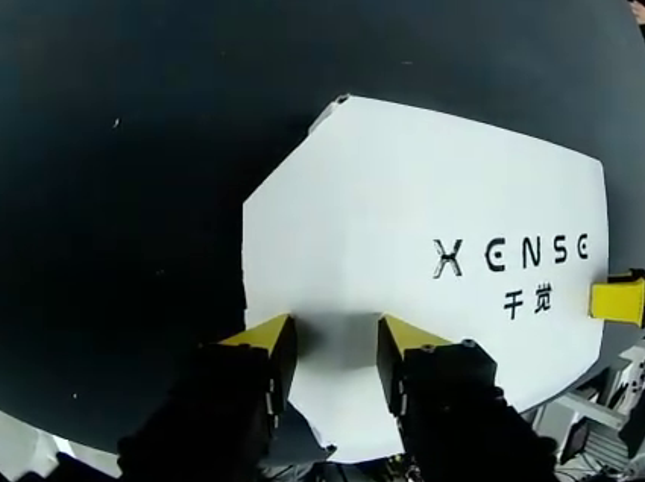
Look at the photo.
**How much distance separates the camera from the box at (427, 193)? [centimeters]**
That's 11.2 cm.

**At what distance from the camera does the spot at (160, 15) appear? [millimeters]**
Depth: 119 mm.

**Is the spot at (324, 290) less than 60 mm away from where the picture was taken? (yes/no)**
No.

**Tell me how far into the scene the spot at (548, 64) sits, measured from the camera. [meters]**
The spot at (548, 64) sits about 0.187 m away.

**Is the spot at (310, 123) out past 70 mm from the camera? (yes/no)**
Yes.

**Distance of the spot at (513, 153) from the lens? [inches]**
It's roughly 4.8 in from the lens.

